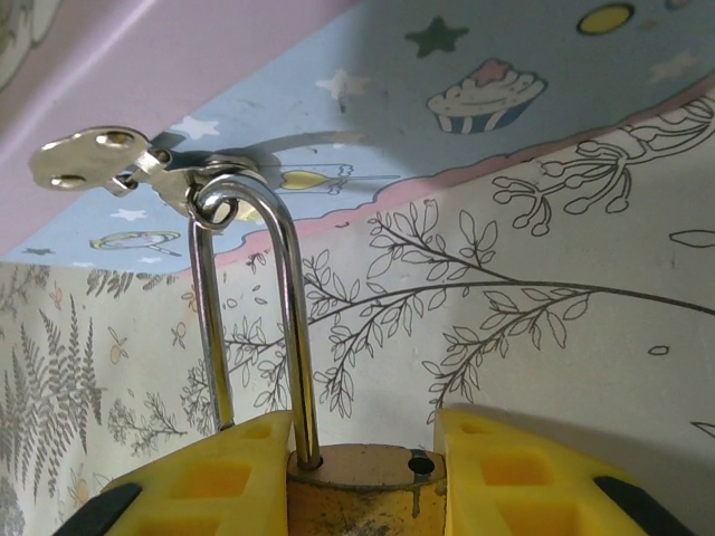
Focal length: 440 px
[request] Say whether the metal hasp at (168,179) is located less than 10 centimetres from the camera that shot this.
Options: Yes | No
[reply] Yes
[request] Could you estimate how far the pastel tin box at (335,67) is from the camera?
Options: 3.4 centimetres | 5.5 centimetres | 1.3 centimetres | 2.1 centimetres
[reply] 5.5 centimetres
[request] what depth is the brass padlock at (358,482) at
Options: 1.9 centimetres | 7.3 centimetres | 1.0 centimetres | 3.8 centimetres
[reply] 7.3 centimetres
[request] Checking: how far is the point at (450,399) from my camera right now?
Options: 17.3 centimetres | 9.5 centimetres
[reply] 9.5 centimetres
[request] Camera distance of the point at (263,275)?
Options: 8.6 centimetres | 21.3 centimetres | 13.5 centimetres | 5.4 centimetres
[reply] 13.5 centimetres
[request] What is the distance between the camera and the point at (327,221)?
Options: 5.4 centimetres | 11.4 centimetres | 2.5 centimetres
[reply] 11.4 centimetres
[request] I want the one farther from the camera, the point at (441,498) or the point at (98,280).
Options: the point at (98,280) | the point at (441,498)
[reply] the point at (98,280)
